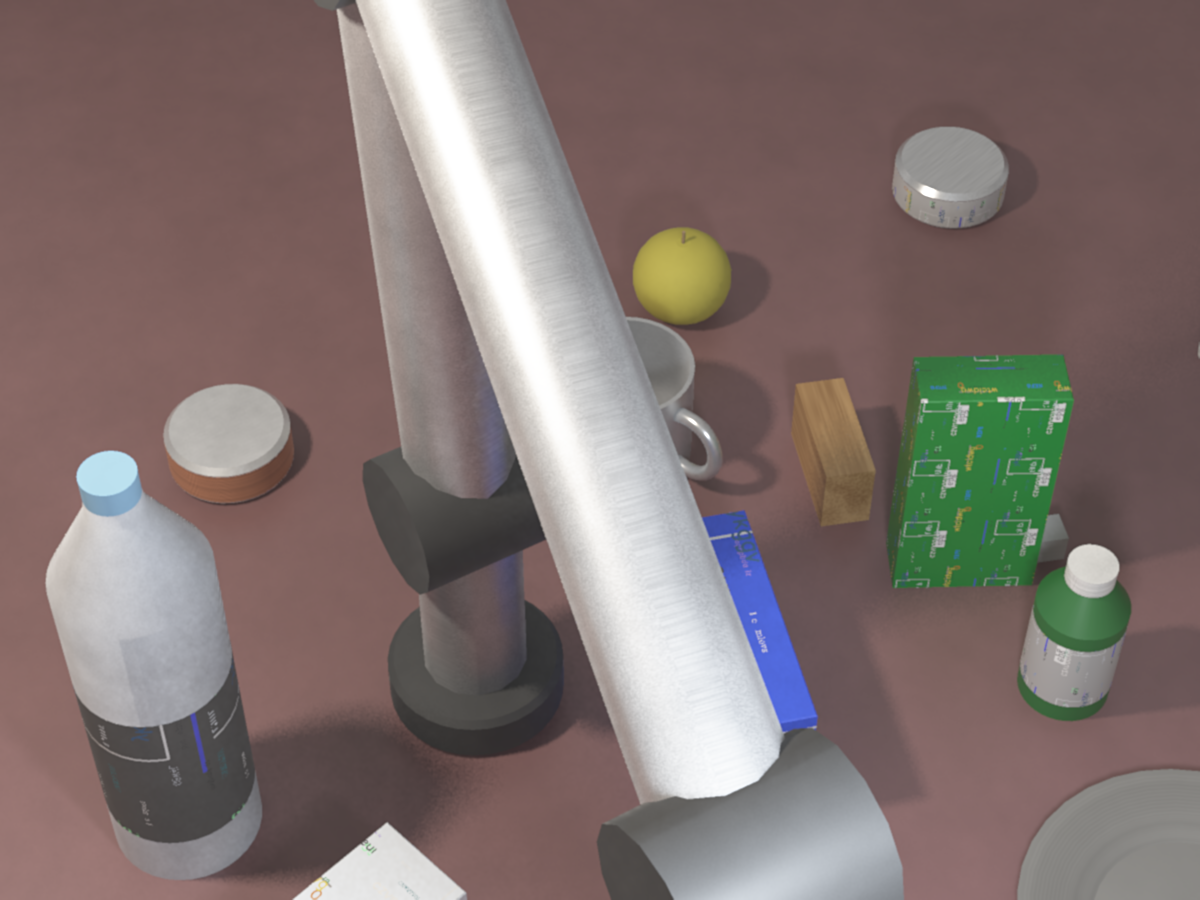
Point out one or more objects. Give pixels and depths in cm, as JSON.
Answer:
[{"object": "can", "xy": [950, 177], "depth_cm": 171.1}, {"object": "block", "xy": [832, 452], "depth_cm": 150.4}]

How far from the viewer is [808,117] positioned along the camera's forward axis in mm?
1811

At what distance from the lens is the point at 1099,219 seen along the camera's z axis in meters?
1.732

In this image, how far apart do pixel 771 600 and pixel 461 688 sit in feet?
0.642

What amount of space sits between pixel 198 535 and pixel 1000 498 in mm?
513

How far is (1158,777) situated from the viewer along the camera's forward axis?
1.376 meters

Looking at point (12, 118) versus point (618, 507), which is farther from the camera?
point (12, 118)

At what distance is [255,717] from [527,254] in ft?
1.853

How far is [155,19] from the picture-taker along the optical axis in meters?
1.894

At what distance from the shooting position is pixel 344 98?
5.990 ft

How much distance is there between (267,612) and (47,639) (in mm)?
140

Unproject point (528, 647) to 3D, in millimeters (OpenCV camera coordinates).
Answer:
(-44, 122, 1415)

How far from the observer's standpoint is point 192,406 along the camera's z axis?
1551mm

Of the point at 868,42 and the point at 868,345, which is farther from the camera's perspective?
the point at 868,42

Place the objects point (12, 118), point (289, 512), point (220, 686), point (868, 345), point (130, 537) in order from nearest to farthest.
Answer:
point (130, 537) → point (220, 686) → point (289, 512) → point (868, 345) → point (12, 118)

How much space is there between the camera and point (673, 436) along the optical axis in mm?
1516

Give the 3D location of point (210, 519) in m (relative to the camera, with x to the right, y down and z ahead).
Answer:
(-0.261, 0.047, 1.530)

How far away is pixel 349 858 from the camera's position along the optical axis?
49.74 inches
